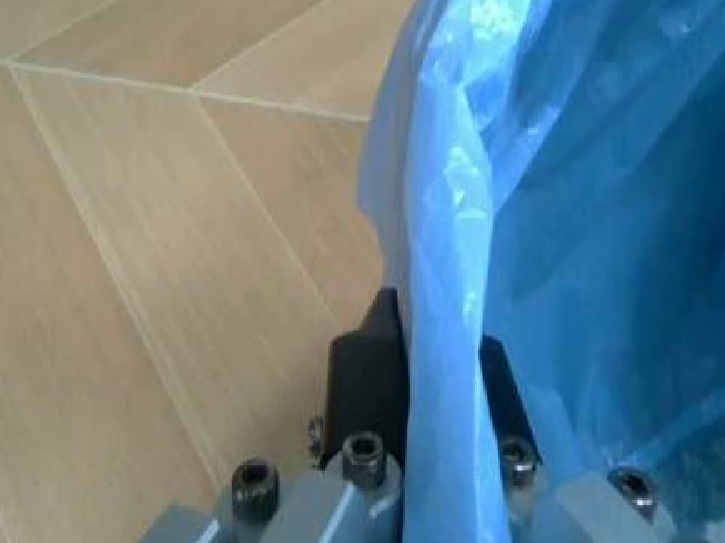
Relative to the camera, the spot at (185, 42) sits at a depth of 0.616m.
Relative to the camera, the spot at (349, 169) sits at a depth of 0.553m.
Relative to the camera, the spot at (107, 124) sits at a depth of 0.563m.
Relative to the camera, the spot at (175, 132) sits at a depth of 0.562m.
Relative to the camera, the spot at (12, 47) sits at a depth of 0.601m.
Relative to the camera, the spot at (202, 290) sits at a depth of 0.490m.
